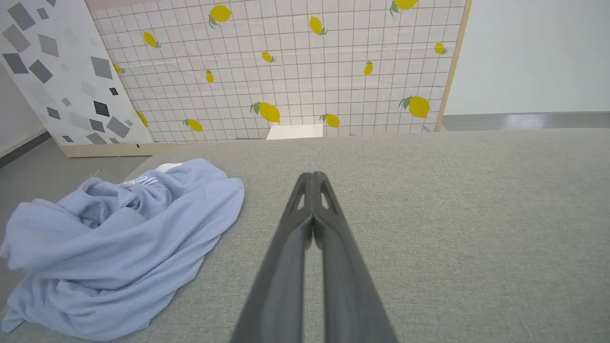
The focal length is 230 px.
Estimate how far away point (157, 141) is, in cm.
106.5
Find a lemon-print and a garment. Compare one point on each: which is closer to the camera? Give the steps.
Lemon-print: pixel (269, 113), depth ≈ 95.4 cm
Garment: pixel (108, 247), depth ≈ 19.5 cm
Comparison: 19.5 < 95.4
Closer to the camera: garment
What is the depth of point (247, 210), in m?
0.29
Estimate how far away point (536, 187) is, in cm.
28.8
